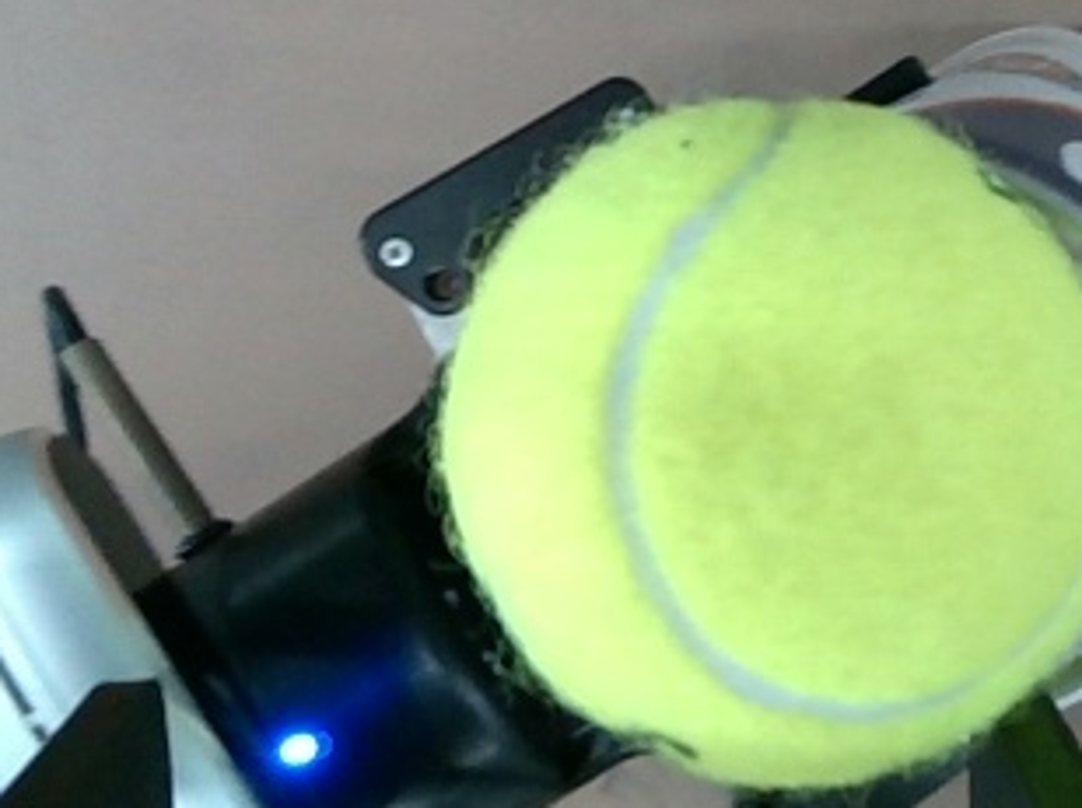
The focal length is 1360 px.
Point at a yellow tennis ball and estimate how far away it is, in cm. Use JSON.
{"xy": [779, 459], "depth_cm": 10.8}
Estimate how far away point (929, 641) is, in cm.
10.9
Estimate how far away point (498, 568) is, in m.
0.113
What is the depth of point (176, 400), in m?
0.570
